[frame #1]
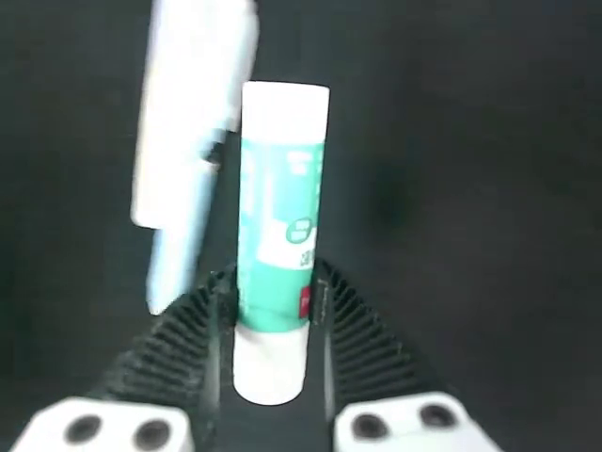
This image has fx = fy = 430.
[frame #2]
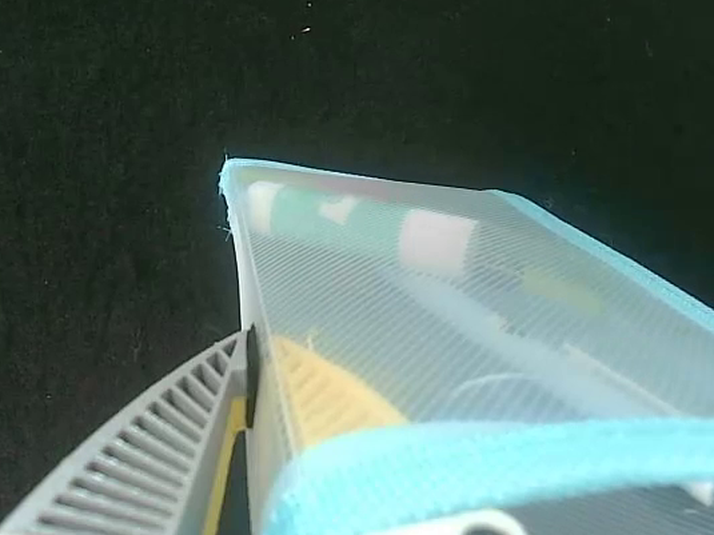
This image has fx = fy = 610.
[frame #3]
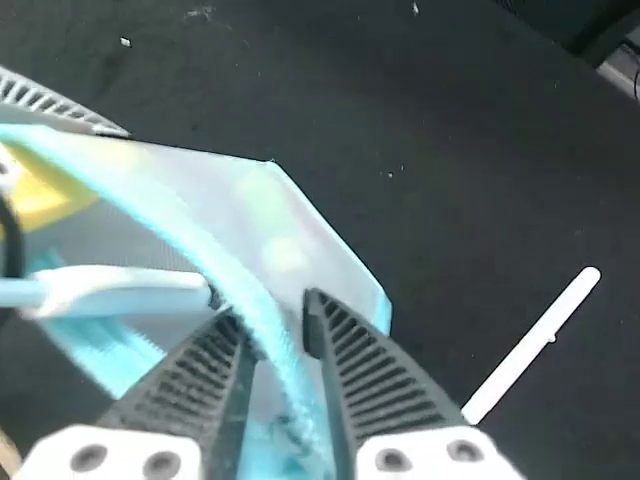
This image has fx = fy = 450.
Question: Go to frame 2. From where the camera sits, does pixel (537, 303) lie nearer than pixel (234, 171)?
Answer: yes

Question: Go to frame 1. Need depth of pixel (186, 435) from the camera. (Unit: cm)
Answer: 7.3 cm

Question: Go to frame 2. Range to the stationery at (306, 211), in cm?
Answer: 21.5 cm

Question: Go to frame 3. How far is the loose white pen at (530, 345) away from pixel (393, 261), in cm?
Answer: 11.4 cm

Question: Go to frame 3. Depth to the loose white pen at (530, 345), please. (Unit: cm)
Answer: 32.8 cm

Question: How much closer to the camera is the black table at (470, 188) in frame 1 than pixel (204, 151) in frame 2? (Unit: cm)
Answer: 4.3 cm

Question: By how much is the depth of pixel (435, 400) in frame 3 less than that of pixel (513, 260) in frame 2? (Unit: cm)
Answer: 11.8 cm

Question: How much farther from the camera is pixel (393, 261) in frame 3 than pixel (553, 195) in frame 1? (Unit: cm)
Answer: 16.7 cm

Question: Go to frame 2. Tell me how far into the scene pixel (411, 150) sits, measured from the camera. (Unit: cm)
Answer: 23.5 cm

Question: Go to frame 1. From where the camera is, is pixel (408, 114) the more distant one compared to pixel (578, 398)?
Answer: no

